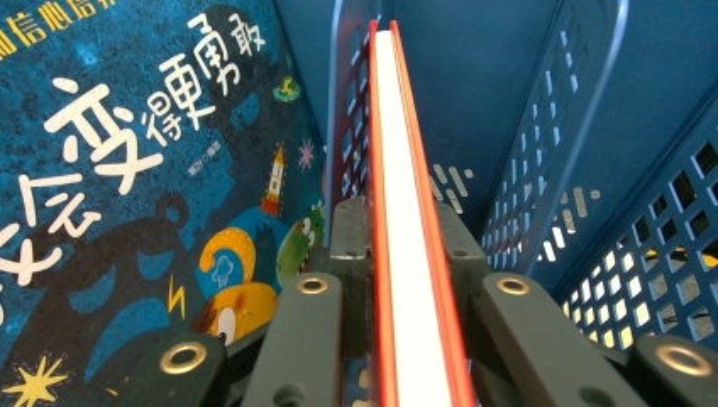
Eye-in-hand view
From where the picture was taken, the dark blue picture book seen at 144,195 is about 13.9 cm away.
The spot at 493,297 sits 6.6 cm from the camera.
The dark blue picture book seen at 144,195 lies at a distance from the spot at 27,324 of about 5.2 cm.
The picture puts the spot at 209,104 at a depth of 16.5 cm.
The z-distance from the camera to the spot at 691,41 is 16.5 cm.
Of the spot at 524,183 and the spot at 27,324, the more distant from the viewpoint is the spot at 524,183.
